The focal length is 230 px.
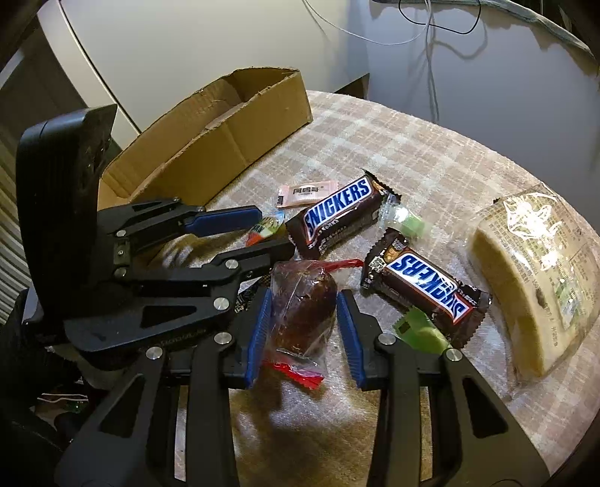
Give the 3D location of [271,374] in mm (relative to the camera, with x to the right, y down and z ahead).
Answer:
(-18, 82, 119)

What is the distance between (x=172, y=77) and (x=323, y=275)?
383mm

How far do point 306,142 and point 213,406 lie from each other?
226 mm

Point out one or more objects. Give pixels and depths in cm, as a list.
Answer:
- dark wrapped sweet (303, 311): 10.4 cm

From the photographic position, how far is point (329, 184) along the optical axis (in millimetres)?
181

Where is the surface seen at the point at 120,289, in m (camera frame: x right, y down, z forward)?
(-0.088, 0.026, 0.085)

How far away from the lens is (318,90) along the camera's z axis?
19.29 inches

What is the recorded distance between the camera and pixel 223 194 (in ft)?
0.698

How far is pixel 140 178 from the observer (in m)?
0.269

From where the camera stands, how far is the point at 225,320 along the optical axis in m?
0.093

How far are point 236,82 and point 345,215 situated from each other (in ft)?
0.964

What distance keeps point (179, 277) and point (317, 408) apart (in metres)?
0.102

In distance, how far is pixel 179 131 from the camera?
0.914ft

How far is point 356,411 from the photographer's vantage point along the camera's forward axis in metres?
0.098

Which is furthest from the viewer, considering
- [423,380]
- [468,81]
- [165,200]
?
[468,81]

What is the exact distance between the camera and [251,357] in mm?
68

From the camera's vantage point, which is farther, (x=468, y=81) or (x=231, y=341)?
(x=468, y=81)

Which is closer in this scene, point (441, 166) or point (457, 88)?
point (441, 166)
